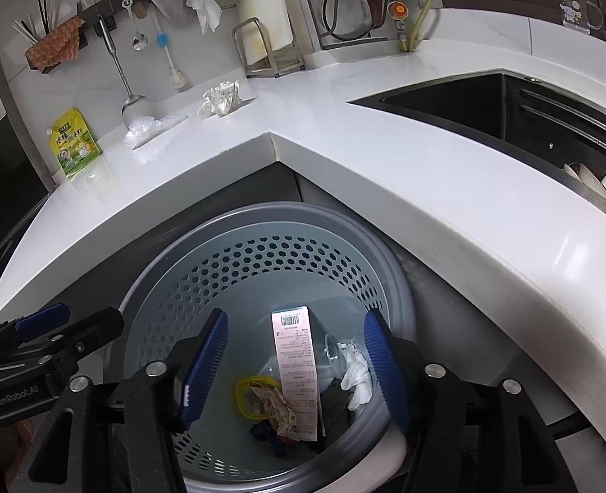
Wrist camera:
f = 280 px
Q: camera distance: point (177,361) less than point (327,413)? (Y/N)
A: Y.
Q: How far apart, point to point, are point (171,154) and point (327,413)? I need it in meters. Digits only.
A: 0.387
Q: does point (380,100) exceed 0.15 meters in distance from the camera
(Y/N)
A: Y.
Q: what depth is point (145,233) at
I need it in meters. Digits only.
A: 0.256
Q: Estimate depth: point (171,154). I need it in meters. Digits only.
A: 0.307
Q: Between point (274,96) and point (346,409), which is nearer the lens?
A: point (346,409)
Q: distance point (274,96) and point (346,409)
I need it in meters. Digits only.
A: 0.467
